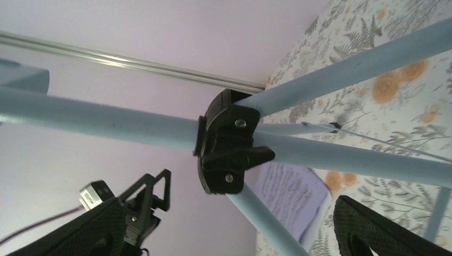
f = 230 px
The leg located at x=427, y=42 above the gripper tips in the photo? yes
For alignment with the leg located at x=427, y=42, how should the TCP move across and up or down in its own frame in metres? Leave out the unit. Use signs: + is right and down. (+0.09, -0.06)
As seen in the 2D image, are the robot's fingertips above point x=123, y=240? yes
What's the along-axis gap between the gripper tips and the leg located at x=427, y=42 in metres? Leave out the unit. 0.04
